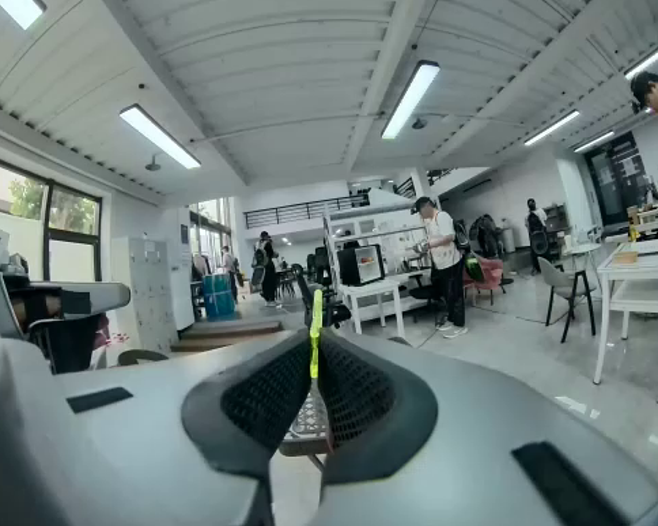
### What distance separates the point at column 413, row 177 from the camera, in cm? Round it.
Looks like 371 cm.

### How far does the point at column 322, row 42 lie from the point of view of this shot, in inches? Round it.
Depth: 43 in.

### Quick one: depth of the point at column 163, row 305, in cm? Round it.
Depth: 276 cm.

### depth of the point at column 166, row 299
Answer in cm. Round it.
Looks like 284 cm.

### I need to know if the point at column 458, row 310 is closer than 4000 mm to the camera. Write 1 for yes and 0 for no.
1

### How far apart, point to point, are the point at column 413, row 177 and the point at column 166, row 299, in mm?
Straight line: 5025 mm.

